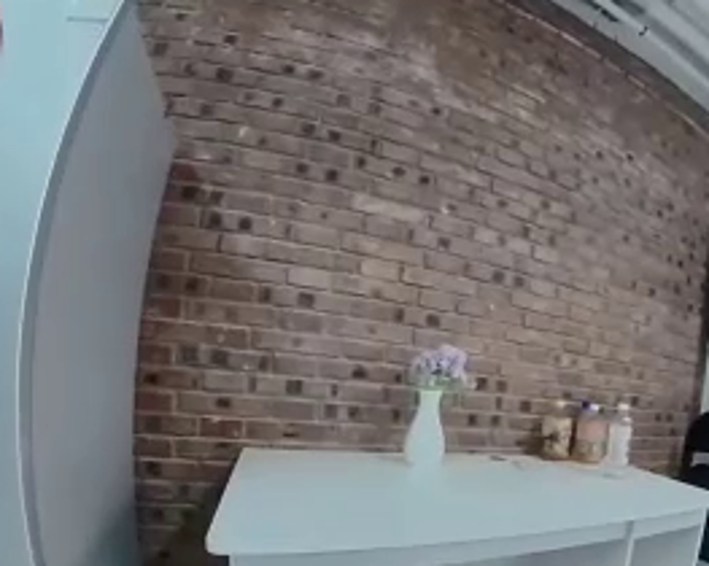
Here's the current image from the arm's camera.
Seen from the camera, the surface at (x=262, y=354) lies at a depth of 44.3 inches.
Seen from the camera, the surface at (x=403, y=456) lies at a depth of 42.8 inches.
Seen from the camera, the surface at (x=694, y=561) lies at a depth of 25.6 inches.
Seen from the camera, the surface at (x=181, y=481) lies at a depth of 40.9 inches.
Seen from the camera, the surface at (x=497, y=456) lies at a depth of 44.4 inches.
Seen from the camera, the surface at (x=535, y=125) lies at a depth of 54.2 inches.
